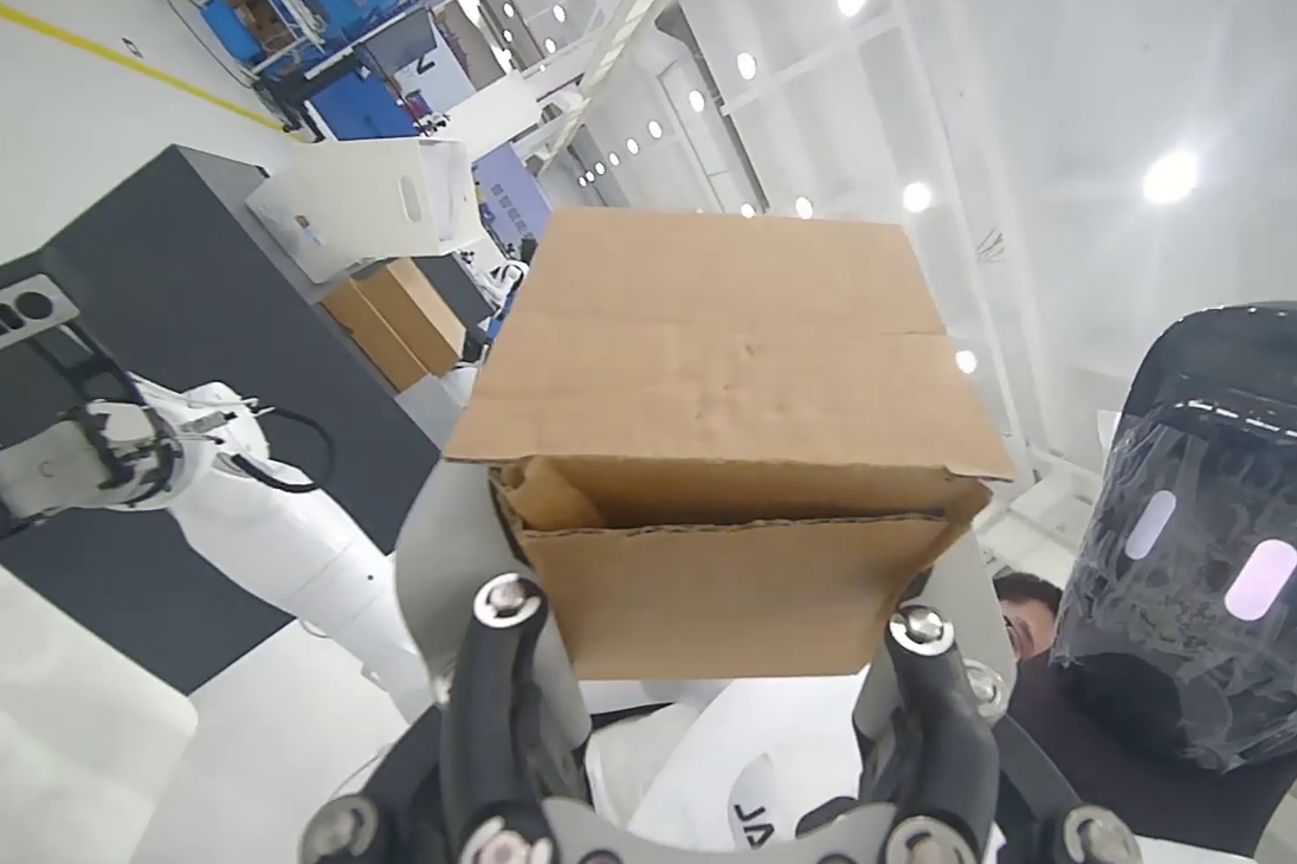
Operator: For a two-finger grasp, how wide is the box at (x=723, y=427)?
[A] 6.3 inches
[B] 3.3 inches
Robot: B
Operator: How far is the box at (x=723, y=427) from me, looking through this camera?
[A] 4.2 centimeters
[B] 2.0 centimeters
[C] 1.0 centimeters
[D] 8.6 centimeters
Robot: D
